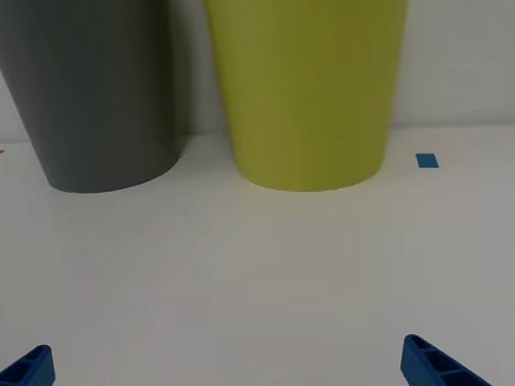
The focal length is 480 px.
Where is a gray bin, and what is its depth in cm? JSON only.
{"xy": [86, 56], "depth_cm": 41.9}
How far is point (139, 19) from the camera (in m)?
0.431
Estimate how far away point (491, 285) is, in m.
0.312
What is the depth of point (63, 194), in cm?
50.3
